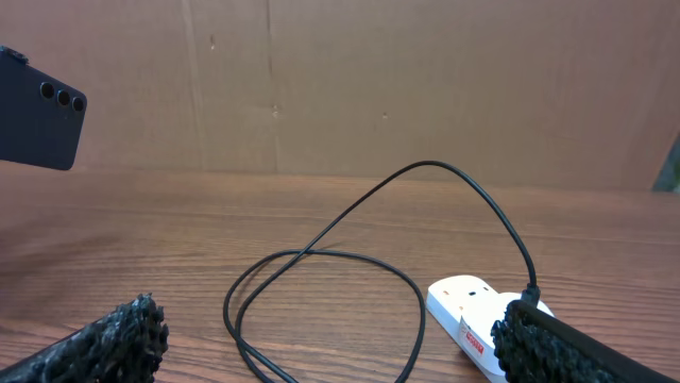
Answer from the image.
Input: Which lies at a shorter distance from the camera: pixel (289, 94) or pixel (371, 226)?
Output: pixel (371, 226)
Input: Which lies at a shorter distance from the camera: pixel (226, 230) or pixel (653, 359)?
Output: pixel (653, 359)
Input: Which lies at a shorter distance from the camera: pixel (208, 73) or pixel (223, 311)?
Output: pixel (223, 311)
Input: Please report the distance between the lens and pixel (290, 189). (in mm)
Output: ~587 millimetres
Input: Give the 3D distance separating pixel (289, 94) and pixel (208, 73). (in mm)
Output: ~143 millimetres
